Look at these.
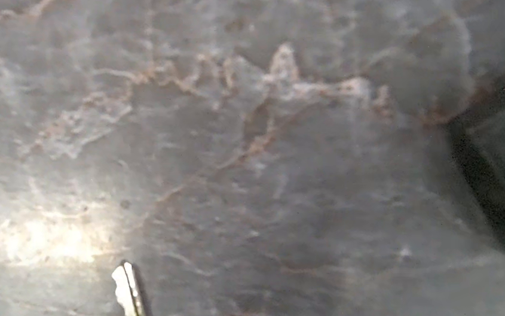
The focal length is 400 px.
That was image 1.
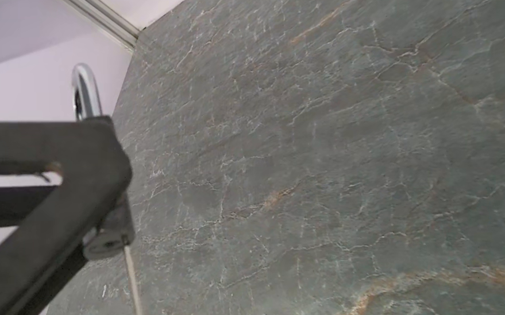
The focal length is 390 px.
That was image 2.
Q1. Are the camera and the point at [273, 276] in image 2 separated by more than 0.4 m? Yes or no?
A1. No.

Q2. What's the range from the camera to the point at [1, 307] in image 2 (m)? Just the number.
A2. 0.060

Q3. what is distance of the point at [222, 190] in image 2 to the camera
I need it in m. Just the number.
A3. 0.410

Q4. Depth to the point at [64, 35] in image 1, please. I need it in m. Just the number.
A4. 0.073

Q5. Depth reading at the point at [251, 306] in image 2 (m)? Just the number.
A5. 0.329

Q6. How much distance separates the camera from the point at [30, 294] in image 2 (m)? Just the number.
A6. 0.067

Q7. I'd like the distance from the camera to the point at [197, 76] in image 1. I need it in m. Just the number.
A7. 0.076

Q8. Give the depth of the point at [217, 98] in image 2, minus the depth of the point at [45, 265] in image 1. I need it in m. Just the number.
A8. 0.404

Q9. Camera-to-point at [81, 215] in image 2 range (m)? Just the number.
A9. 0.074

